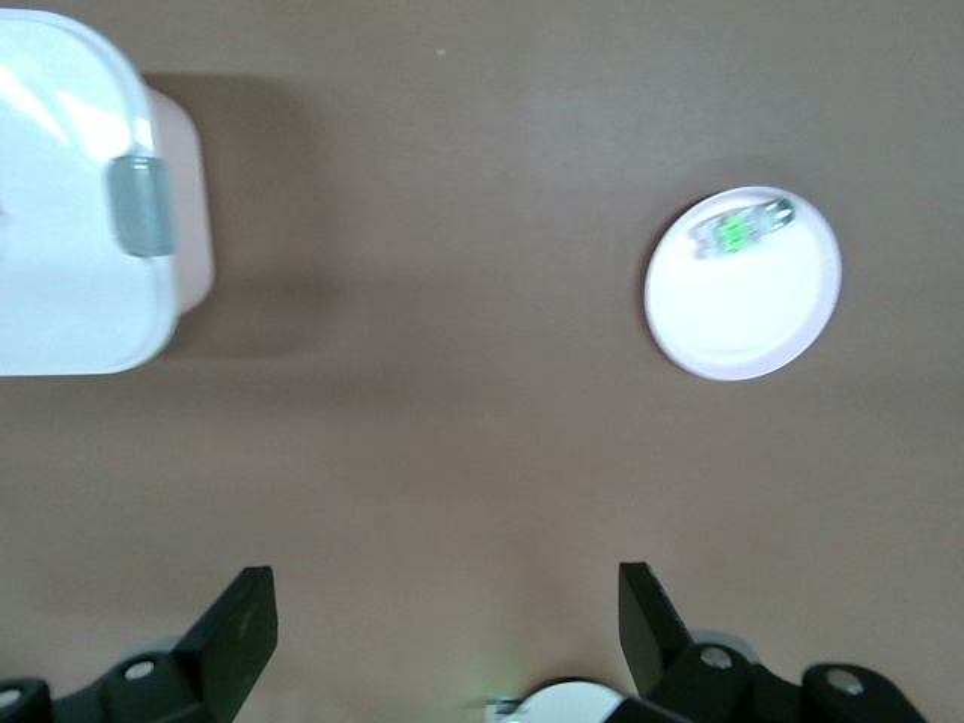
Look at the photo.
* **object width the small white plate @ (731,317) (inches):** 7.4
